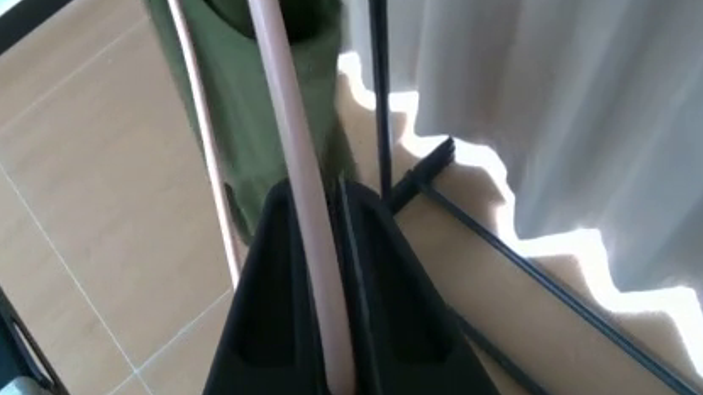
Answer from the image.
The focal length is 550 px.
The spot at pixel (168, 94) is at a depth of 135.9cm.
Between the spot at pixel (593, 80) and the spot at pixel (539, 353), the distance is 46.4cm.
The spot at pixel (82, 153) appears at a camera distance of 132.3cm.
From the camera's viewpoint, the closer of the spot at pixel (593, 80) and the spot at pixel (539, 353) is the spot at pixel (593, 80).
